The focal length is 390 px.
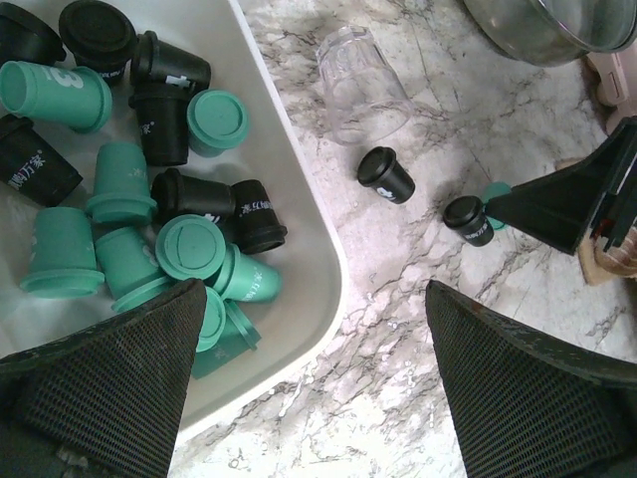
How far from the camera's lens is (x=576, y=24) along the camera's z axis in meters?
0.47

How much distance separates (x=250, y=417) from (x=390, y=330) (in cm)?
12.7

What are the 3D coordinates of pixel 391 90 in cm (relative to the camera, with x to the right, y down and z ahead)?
(5.5, -11.4, 29.4)

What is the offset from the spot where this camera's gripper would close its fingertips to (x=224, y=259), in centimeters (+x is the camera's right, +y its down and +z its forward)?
(-4.7, -0.7, 7.2)

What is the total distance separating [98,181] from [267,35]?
0.587 feet

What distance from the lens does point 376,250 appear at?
0.32 m

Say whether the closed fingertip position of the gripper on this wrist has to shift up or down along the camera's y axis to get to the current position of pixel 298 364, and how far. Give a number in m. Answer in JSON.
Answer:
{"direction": "down", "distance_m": 0.047}

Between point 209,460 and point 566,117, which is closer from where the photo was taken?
point 209,460

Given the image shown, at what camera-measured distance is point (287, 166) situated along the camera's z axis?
0.23 meters

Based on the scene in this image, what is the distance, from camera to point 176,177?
0.22 metres

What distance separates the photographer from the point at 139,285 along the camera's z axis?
0.663 feet

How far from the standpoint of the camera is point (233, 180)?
0.874 feet

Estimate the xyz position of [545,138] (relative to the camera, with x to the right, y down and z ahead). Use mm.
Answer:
(272, -121, 461)

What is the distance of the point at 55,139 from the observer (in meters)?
0.22

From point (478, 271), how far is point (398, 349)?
12.1 cm

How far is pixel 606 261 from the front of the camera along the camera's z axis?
45.4cm

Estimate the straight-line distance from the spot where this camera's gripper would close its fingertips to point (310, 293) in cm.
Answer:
9.3

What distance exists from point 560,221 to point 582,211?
1.7cm

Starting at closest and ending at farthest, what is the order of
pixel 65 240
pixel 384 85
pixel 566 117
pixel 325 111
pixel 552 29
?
pixel 65 240
pixel 384 85
pixel 325 111
pixel 552 29
pixel 566 117

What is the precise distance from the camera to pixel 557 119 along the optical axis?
48.1 centimetres

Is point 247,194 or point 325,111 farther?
point 325,111

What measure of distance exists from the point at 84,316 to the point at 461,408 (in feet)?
0.65

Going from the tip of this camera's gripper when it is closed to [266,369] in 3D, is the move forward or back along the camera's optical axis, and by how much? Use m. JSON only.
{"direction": "forward", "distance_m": 0.055}

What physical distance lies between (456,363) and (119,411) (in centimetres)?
9.2

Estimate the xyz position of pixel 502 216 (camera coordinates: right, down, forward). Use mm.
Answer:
(159, -21, 335)

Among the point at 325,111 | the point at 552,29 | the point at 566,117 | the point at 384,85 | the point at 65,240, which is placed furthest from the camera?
the point at 566,117
